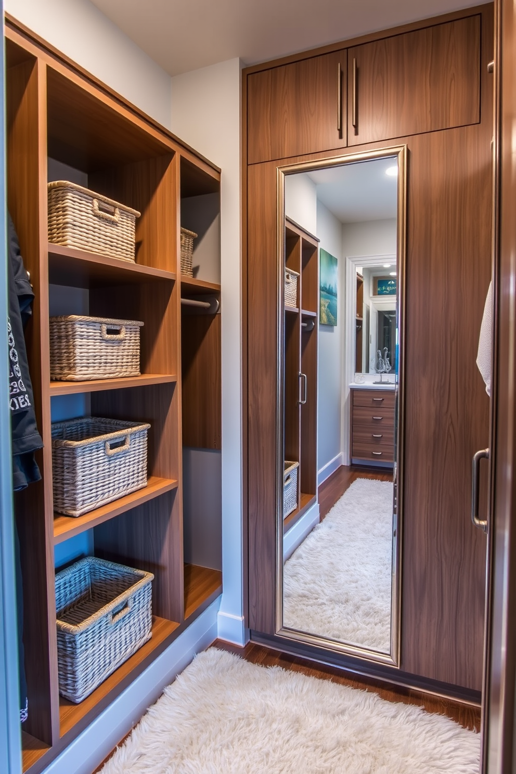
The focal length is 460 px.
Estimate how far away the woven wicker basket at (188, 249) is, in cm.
195.9
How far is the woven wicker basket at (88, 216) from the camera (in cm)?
140.9
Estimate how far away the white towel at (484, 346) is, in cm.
136.0
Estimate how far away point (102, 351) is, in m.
1.438
